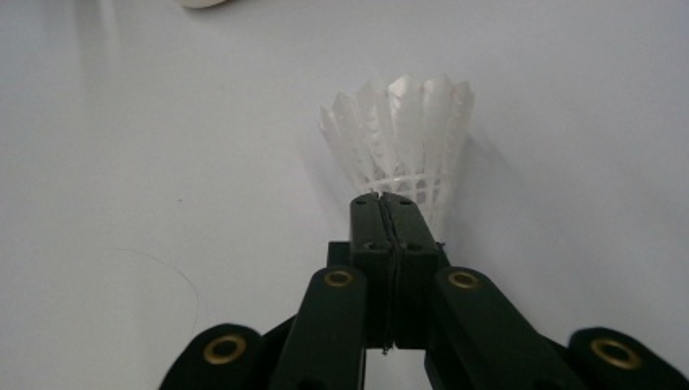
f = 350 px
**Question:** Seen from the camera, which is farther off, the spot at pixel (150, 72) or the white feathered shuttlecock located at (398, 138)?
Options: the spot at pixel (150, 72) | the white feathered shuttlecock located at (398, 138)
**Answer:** the spot at pixel (150, 72)

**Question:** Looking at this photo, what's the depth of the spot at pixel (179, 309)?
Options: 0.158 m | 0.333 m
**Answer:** 0.158 m

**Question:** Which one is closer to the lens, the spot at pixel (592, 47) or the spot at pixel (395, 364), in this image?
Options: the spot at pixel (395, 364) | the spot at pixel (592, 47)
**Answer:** the spot at pixel (395, 364)

